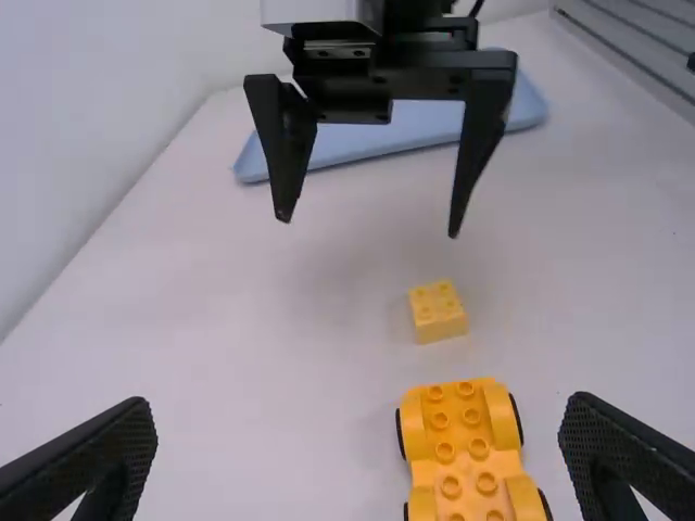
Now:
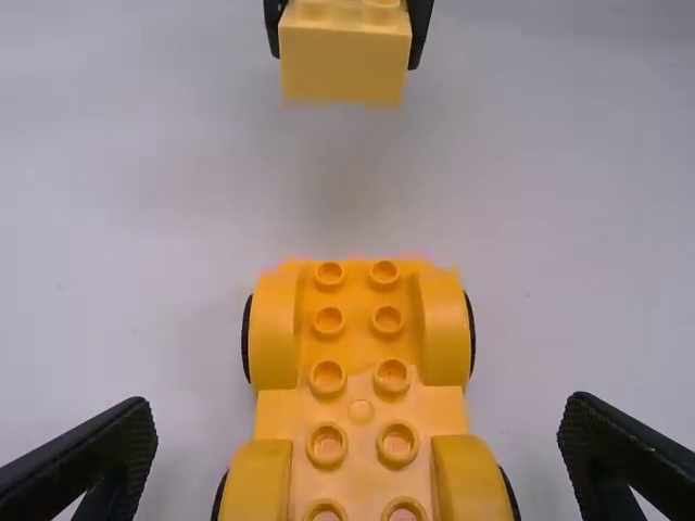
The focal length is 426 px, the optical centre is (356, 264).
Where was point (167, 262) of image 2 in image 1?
[337, 391]
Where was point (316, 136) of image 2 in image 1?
[407, 290]
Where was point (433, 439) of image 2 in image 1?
[505, 479]
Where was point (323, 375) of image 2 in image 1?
[442, 450]
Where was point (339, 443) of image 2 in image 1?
[457, 485]
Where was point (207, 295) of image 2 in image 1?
[365, 409]
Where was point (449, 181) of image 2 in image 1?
[499, 312]
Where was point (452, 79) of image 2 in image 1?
[492, 228]
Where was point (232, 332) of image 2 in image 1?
[385, 430]
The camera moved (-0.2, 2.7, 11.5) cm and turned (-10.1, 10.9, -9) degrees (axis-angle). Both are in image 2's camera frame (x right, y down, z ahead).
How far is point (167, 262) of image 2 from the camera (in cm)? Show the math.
Match in image 1: (337, 391)
Lens distortion: small
Without the rotation = (337, 391) rotated by (10.1, -10.9, 9) degrees = (242, 304)
Shift in x = 242 − 167 = 75 px
Pixels from centre = 242 − 356 = -114 px
Depth = (focal length × move right − pixels from centre × move ahead) ÷ shift = (426 × (-0.2) − (-114) × 11.5) ÷ 75 = (-85.2 − (-1311)) ÷ 75 = 1225.8 ÷ 75 = 16.3 cm
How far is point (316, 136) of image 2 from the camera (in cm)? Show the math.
Match in image 1: (407, 290)
Lens distortion: small
Without the rotation = (407, 290) rotated by (10.1, -10.9, 9) degrees = (327, 216)
Shift in y = 216 − 136 = 80 px
Pixels from centre = 216 − 264 = -48 px
Depth = (focal length × move down − pixels from centre × move ahead) ÷ shift = (426 × 2.7 − (-48) × 11.5) ÷ 80 = (1150.2 − (-552)) ÷ 80 = 1702.2 ÷ 80 = 21.3 cm
